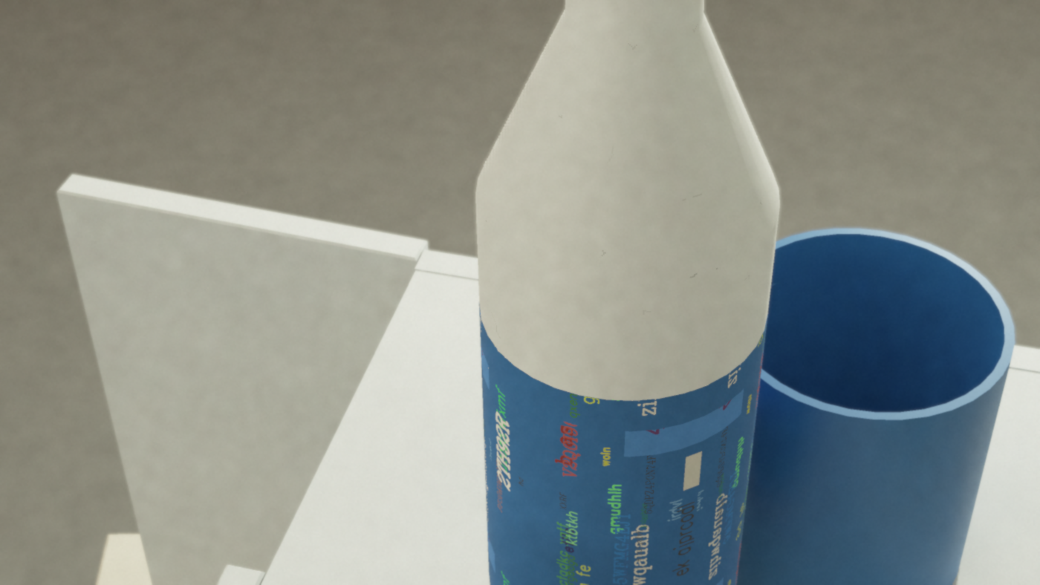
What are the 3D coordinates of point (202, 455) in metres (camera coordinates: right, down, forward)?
(-0.157, 0.081, 0.812)

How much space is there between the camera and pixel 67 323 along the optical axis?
7.353 feet

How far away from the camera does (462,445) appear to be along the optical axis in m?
0.60

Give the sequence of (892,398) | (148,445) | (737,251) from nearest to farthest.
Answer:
1. (737,251)
2. (892,398)
3. (148,445)

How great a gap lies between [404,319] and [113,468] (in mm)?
1467

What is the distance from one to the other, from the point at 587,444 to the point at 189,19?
8.357 feet

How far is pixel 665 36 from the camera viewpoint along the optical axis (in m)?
0.36

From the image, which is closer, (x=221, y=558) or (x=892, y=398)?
(x=892, y=398)

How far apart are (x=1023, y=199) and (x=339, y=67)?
3.636 ft

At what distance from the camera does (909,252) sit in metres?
0.53

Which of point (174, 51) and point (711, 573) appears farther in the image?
point (174, 51)

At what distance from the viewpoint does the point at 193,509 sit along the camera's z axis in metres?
0.84

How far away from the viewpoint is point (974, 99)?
262.8 cm

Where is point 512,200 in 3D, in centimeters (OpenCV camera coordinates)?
(-0.2, -2.2, 39.1)

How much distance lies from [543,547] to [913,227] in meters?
2.02

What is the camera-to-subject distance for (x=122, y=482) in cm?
201.5

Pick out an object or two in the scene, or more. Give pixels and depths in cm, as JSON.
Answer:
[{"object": "mug", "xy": [862, 465], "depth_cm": 48.4}]

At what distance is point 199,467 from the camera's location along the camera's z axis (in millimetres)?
819
